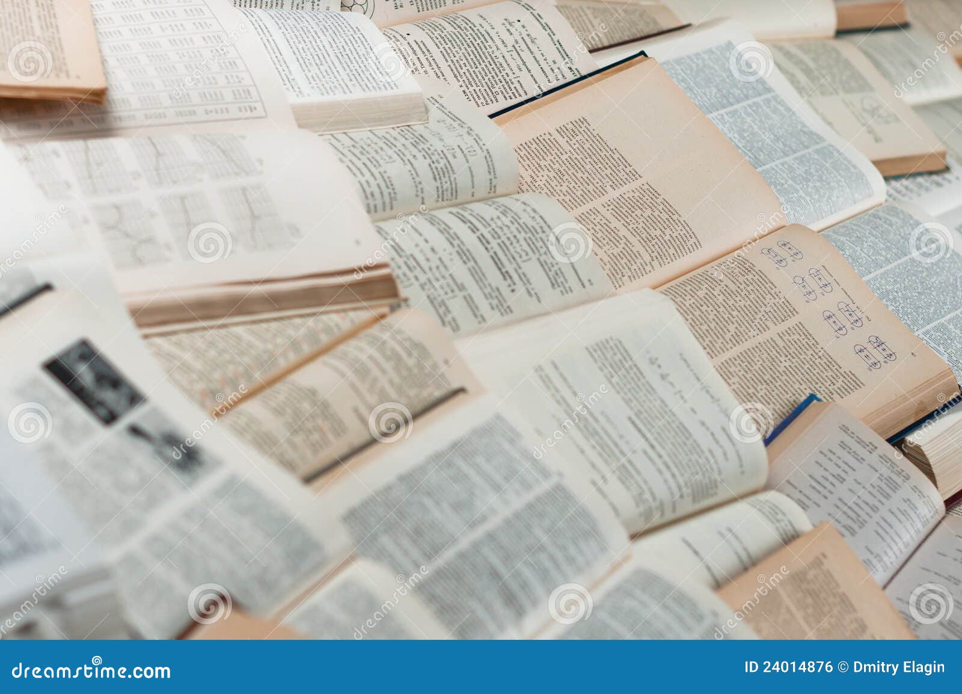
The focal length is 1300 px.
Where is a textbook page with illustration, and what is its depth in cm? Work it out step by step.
Pixel: (214, 223)
Opposite edges: (12, 156), (385, 263)
Size in the image = sqrt((385 - 12)^2 + (263 - 156)^2) = 388 px
Physical size ≈ 20.0 cm
Depth = focal length * physical size / size in the image = 1300 * 20.0 / 388 = 67.0 cm
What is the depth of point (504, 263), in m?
0.724
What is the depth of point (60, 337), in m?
0.600
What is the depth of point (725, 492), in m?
0.693
